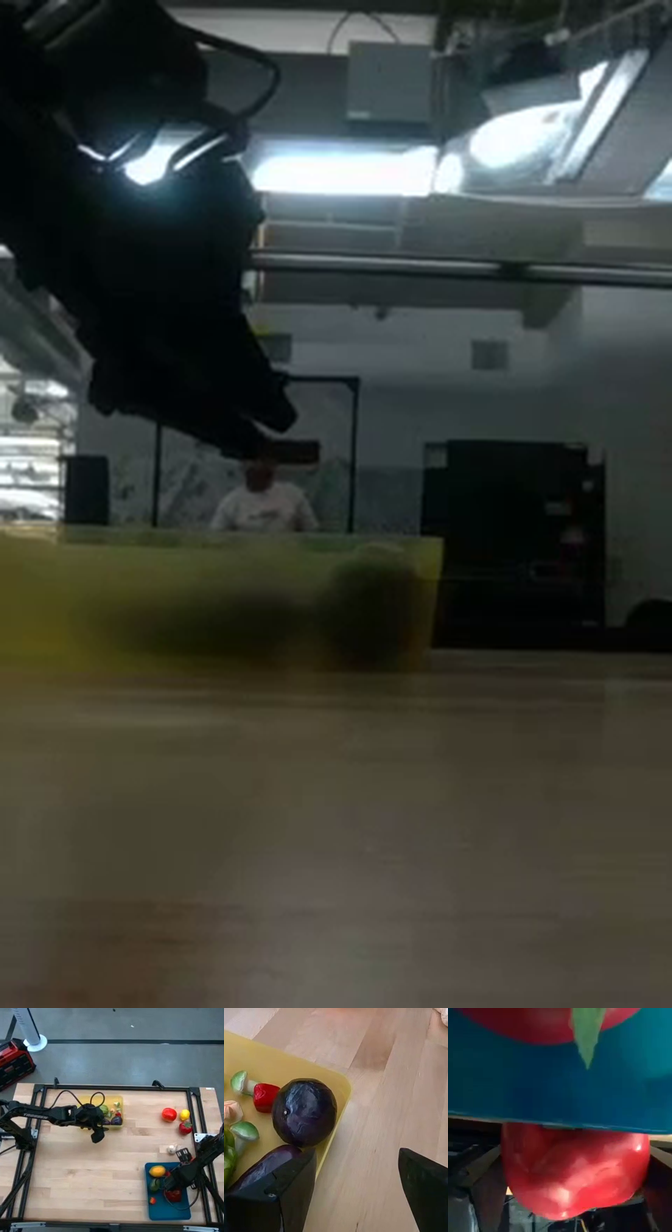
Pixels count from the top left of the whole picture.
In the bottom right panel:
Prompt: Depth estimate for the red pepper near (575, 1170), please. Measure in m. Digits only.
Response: 0.079

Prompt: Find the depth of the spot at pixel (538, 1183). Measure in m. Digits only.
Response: 0.081

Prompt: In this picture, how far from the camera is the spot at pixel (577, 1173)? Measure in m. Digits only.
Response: 0.080

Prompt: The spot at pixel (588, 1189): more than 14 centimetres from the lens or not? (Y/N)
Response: N

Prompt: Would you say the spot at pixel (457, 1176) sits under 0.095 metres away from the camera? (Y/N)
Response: Y

